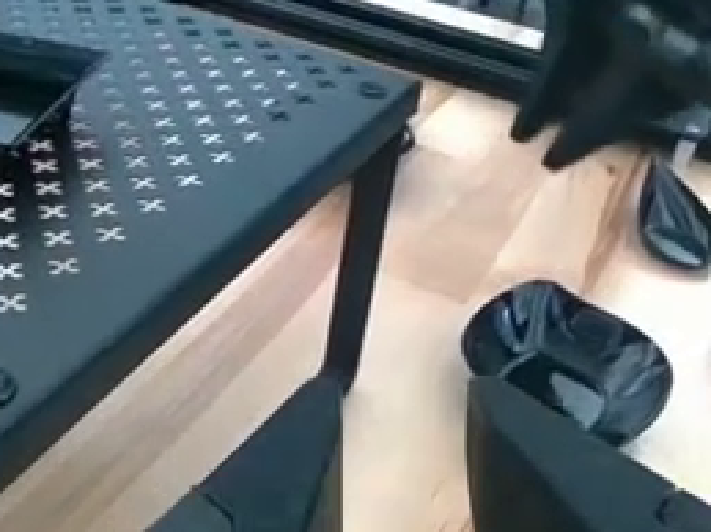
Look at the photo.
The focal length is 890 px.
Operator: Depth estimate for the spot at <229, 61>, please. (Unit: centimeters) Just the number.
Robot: 29.0
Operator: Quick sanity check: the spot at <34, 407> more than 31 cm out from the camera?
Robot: No
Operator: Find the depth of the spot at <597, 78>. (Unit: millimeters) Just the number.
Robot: 428
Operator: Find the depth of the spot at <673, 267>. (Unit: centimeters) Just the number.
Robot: 49.7
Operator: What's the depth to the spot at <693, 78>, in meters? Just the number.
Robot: 0.375
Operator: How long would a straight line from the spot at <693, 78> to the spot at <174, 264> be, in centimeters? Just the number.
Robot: 26.9
